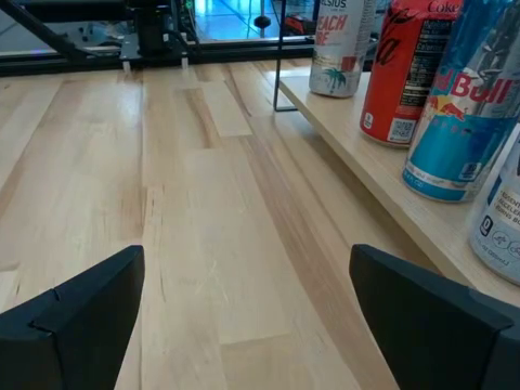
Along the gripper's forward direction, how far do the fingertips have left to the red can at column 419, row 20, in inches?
about 7.2 in
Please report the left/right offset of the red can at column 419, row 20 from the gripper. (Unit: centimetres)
right: 13.4 cm
